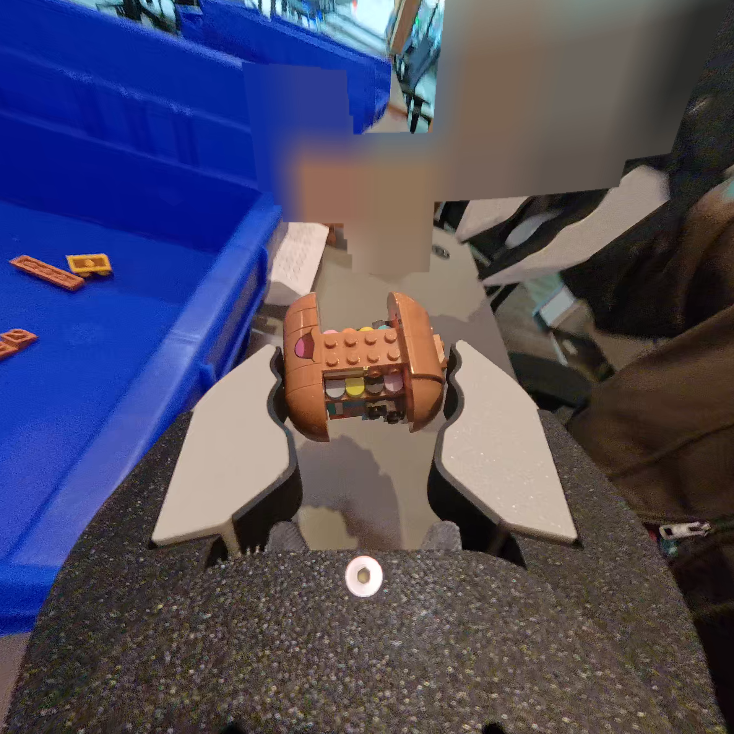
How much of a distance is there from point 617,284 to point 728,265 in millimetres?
73

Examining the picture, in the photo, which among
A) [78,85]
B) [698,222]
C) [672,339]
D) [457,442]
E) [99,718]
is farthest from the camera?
[672,339]

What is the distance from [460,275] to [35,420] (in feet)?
1.457

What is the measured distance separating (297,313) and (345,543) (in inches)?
5.34

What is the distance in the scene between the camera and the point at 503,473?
7.1 centimetres

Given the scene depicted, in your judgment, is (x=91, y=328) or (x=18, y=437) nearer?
(x=18, y=437)

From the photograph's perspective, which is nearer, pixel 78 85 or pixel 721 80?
pixel 721 80

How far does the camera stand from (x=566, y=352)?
215.6 centimetres

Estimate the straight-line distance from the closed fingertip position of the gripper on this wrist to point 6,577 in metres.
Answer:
0.119

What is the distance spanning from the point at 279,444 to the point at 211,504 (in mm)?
19

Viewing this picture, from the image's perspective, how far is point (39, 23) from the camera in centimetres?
13.8

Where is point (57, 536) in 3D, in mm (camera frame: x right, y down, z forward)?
(-64, 35, 64)

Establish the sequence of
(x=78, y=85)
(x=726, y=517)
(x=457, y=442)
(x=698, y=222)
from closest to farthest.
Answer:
1. (x=457, y=442)
2. (x=78, y=85)
3. (x=726, y=517)
4. (x=698, y=222)

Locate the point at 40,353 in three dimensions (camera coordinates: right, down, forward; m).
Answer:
(-0.147, -0.006, 0.138)

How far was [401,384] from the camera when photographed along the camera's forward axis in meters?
0.122

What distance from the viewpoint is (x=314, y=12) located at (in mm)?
4316

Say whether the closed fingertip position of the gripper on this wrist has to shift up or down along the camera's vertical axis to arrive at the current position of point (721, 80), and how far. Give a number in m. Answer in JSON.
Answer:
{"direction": "up", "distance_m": 0.107}

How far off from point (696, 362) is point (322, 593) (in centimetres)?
36.9

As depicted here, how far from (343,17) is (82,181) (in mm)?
6010

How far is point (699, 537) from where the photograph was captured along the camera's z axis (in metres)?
0.230

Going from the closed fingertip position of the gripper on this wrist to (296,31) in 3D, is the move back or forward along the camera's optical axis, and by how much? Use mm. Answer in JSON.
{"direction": "forward", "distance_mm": 463}

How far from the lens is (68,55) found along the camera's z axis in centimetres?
14.6

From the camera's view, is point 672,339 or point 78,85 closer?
point 78,85

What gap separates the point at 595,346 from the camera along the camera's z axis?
230.6 centimetres

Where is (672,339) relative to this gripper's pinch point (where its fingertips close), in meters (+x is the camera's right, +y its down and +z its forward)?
(0.290, -0.017, 0.148)

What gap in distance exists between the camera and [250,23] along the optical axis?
46.5 cm

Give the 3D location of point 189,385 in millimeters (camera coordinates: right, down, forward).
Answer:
(-55, 6, 96)
